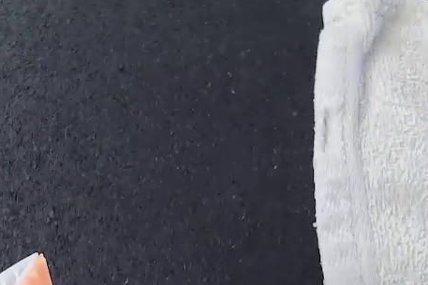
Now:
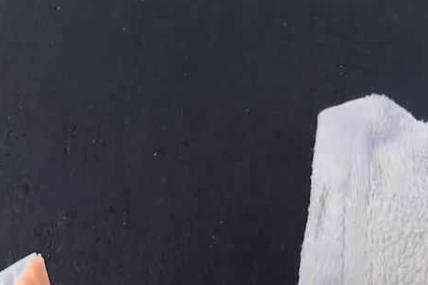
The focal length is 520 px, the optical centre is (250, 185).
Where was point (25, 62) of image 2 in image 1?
out of view
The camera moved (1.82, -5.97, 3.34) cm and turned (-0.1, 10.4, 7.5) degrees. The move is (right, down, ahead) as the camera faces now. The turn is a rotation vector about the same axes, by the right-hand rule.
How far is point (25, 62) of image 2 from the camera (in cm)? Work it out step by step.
Same point in image 1: out of view, so can't triangulate
Estimated depth: about 17.9 cm
